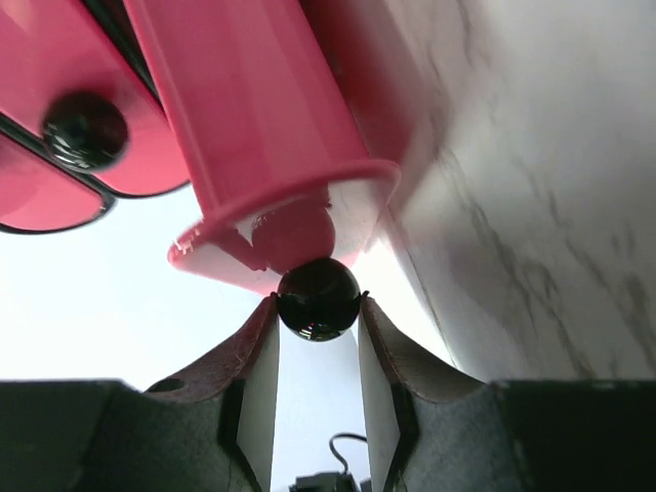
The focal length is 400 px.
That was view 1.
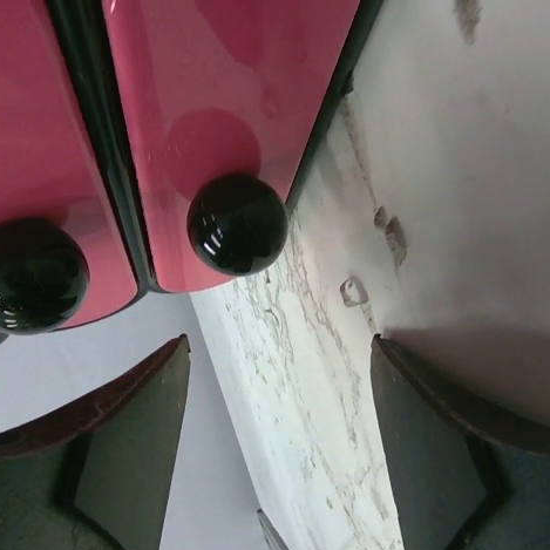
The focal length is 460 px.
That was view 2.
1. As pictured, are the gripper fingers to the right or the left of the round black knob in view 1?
Right
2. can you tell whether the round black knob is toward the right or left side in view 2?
Left
